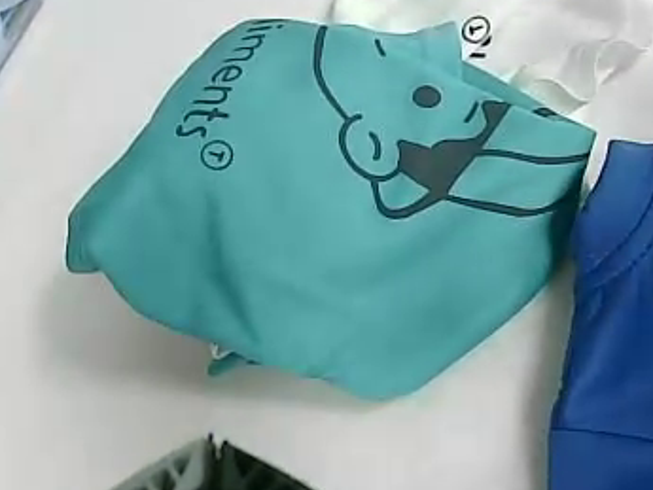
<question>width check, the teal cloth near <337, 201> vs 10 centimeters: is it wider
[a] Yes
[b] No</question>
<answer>[a] Yes</answer>
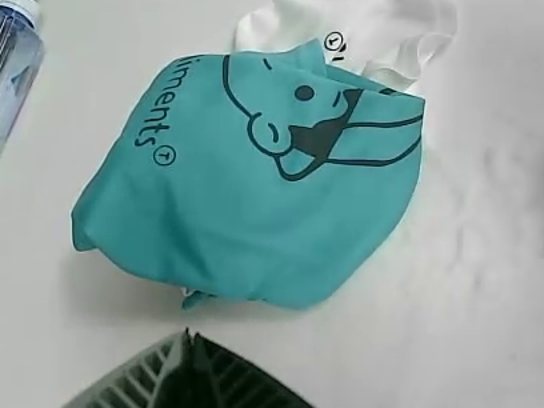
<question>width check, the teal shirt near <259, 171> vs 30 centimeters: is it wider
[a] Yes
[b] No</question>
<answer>[b] No</answer>
